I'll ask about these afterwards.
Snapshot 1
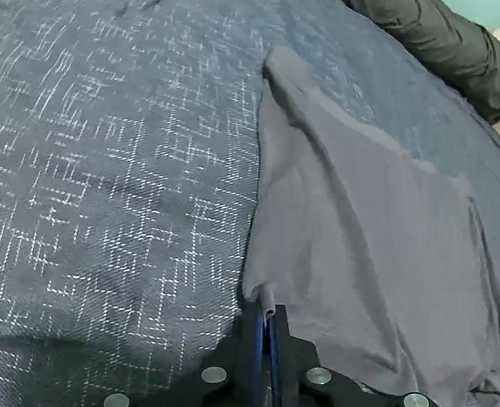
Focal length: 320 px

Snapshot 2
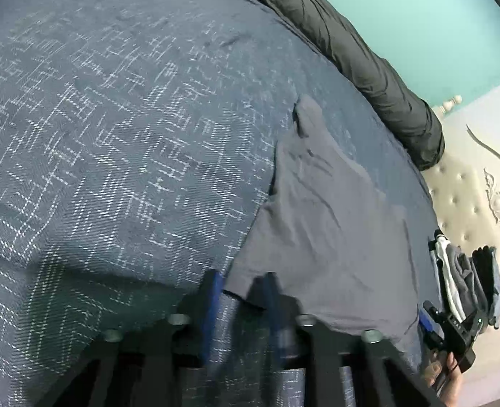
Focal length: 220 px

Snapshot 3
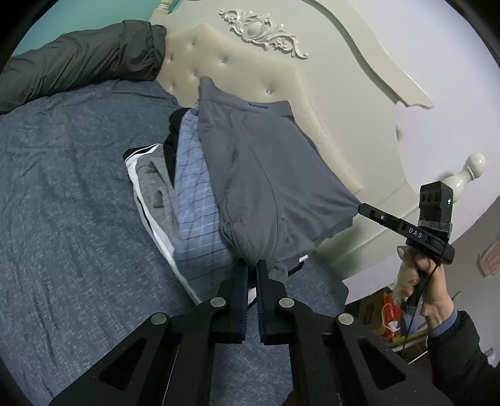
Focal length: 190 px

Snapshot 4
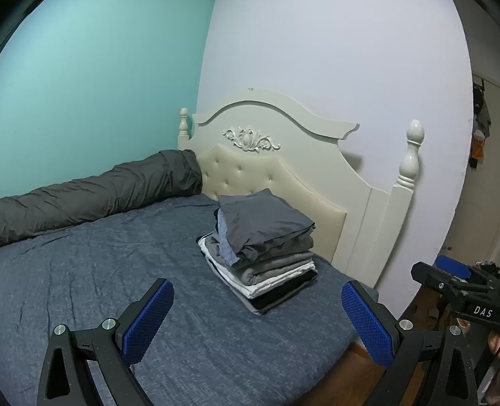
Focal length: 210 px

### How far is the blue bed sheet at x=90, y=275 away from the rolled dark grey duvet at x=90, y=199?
0.520 meters

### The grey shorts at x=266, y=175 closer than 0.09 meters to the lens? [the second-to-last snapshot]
No

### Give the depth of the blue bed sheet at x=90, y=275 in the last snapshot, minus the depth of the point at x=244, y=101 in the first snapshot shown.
0.348 meters

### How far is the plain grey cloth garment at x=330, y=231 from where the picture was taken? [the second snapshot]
0.181 meters

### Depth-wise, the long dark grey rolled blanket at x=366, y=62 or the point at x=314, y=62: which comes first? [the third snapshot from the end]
The point at x=314, y=62

